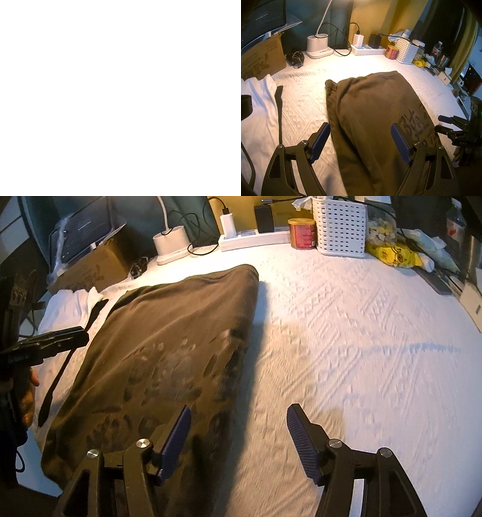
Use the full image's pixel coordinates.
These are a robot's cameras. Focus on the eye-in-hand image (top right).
depth of the power strip located at 369,50 -> 0.366 m
Depth reading at the folded brown garment located at 369,114? -> 0.172 m
Please tell me the depth of the point at 418,29 as seen from the camera. -> 0.585 m
Which one is closer up, the point at 341,166 or the point at 402,136? -> the point at 402,136
distance from camera to the point at 365,47? -> 0.377 m
How far away from the viewer does the point at 329,41 sit? -> 0.333 m
How long would a straight line from the power strip located at 369,50 to the folded brown garment located at 369,114 be? -> 0.311 m
Under 0.27 m from the camera, the point at 341,144? -> yes
